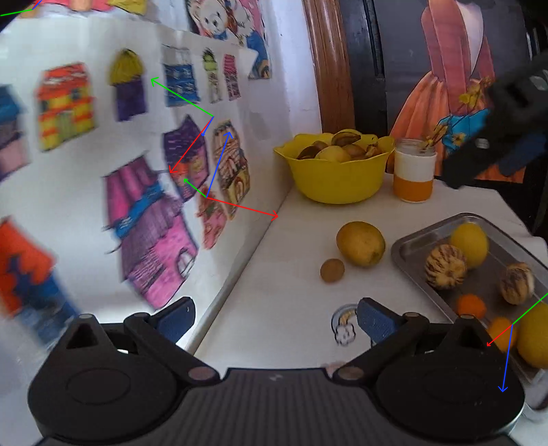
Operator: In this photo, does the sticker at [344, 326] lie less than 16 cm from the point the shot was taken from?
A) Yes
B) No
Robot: B
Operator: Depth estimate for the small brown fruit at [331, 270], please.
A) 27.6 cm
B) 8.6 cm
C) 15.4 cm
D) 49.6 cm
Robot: A
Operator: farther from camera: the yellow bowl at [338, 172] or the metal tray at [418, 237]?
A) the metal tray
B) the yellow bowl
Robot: B
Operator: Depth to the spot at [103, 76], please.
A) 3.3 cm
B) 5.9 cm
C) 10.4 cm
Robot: C
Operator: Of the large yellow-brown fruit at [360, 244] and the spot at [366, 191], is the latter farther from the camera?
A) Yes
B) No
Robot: A
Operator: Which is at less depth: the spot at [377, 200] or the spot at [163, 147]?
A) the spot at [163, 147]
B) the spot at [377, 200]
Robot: A
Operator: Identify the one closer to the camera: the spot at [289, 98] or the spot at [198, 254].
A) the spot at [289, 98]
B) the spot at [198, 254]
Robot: B
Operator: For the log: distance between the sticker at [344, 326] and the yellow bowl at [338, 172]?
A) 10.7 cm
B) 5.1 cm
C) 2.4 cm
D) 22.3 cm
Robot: D
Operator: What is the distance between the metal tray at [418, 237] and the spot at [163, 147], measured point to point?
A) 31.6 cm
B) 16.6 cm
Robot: A
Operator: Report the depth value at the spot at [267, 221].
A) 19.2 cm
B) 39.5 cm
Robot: B
